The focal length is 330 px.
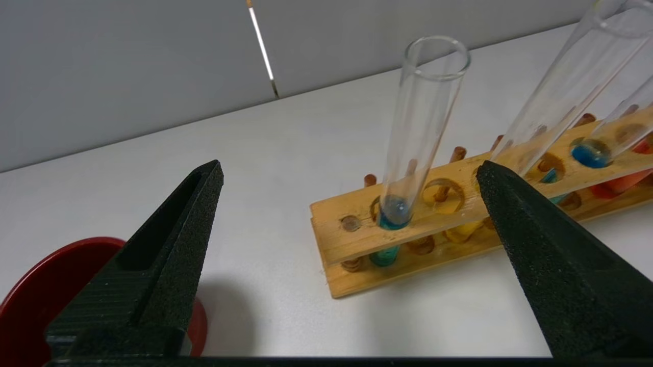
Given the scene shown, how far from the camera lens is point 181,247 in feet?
0.284

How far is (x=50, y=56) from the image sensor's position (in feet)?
0.884

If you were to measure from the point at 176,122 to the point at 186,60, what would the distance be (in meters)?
0.081

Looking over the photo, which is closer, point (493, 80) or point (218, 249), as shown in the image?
point (218, 249)

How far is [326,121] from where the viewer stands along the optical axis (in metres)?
0.344

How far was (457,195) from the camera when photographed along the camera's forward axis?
18.7 cm

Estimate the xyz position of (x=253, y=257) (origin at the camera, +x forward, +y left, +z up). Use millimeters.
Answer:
(270, 57, -62)

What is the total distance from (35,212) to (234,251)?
0.697 feet

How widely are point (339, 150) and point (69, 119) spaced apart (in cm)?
26.8

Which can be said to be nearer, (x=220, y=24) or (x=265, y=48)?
(x=220, y=24)

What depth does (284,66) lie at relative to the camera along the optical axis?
338mm

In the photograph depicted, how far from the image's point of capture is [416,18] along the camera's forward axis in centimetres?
33.2

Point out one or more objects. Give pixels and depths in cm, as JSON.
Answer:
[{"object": "tube", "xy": [423, 127], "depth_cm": 11.1}, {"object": "dark red cup", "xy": [30, 285], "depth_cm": 17.9}]

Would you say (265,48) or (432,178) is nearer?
(432,178)

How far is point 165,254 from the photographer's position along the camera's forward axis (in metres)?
0.079

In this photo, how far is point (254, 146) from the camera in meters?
0.336

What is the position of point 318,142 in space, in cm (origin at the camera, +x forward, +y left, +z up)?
(32.9, 0.5, 3.8)

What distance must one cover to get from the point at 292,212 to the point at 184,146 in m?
0.146
